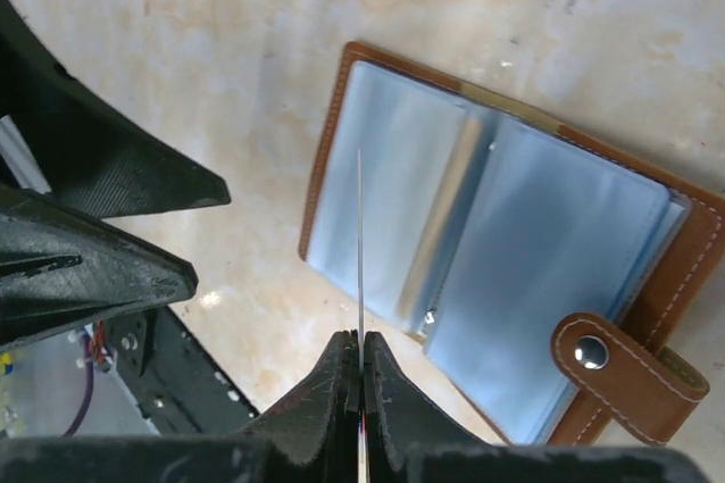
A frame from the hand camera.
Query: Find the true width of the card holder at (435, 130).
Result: 98mm
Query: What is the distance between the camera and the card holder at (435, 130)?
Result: 175mm
